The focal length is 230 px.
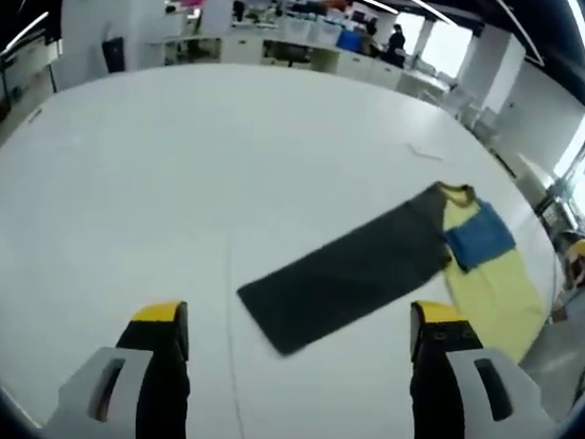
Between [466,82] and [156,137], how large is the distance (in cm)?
507.6

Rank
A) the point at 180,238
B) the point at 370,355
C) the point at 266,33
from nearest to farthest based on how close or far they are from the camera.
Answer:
the point at 370,355, the point at 180,238, the point at 266,33

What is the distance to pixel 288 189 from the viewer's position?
0.34 m

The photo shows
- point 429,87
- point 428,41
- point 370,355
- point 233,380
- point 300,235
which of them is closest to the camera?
point 233,380

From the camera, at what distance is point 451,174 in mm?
500

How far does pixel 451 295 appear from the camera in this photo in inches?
10.44

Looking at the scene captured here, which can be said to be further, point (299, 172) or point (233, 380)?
point (299, 172)

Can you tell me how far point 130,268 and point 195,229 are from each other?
10.0cm

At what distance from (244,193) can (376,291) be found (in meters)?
0.22

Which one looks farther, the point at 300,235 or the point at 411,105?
the point at 411,105

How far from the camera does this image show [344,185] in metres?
0.37

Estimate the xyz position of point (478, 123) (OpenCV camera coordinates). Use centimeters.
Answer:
(302.0, -151.9, 245.5)

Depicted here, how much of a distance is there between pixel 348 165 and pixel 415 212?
155mm

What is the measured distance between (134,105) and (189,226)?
0.48m

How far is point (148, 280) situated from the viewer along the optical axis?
0.21 meters

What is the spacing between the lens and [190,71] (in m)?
0.65

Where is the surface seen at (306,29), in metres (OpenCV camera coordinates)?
(0.129, -1.852, 1.612)

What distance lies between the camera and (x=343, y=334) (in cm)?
21.8

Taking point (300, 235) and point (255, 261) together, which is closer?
point (255, 261)

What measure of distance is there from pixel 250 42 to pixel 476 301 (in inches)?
92.69

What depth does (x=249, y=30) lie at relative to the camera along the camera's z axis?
1.85m

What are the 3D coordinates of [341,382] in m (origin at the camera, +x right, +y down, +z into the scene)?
(0.049, 0.167, 0.182)

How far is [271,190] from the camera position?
1.093 ft
